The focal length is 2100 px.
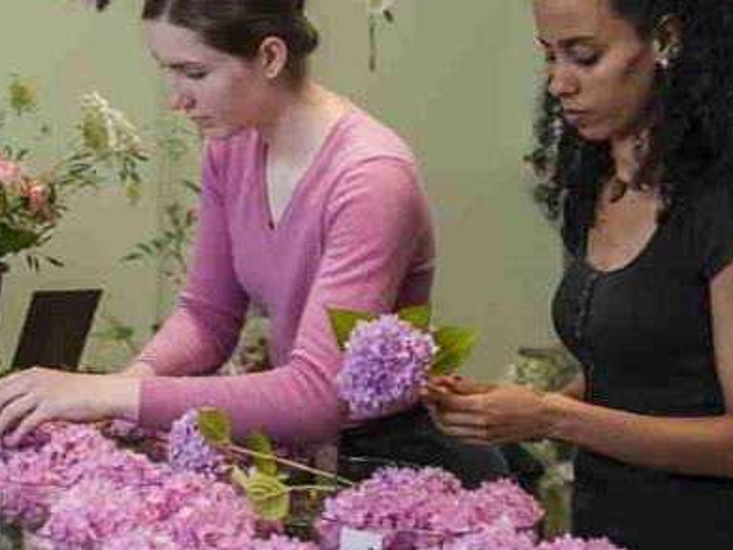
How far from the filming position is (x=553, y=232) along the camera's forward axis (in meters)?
4.58

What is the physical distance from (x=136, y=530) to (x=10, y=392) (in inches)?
28.4

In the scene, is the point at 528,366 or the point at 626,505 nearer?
the point at 626,505

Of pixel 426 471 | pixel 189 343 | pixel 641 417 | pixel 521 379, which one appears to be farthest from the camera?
pixel 521 379

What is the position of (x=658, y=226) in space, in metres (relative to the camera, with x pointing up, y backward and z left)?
(0.05, -2.39, -0.33)

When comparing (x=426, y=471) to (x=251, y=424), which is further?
(x=251, y=424)

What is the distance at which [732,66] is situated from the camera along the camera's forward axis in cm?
240

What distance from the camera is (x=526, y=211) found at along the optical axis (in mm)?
4576

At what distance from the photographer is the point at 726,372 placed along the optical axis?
2305mm

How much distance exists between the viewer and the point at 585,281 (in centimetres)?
250

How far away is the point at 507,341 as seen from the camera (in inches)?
181

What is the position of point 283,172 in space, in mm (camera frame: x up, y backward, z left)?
(134, -2736, 108)

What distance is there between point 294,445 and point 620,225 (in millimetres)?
473

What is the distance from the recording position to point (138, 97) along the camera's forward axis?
4.22 meters

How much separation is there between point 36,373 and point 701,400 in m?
0.74

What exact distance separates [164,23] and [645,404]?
2.65 ft

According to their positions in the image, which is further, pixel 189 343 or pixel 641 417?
pixel 189 343

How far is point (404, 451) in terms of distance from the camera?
2643mm

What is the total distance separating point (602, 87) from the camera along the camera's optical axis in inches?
95.4

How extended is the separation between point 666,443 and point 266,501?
637mm

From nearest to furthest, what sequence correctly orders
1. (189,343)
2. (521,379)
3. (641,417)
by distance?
1. (641,417)
2. (189,343)
3. (521,379)

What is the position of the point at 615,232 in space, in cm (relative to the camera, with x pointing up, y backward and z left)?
(5, -250, -29)

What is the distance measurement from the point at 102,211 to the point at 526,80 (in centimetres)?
97
